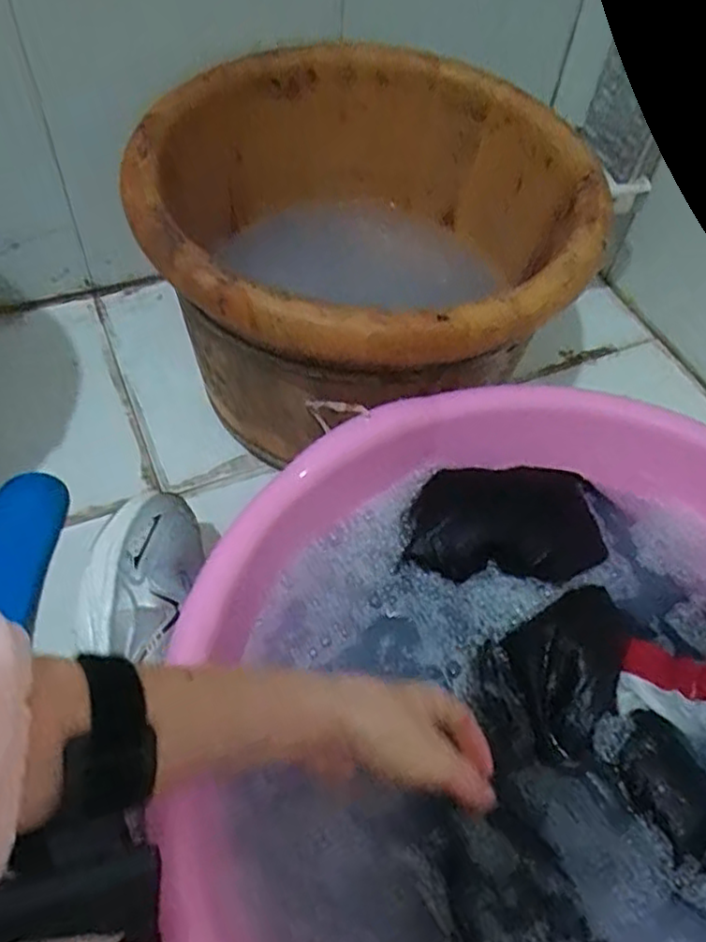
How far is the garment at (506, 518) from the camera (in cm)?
49.8
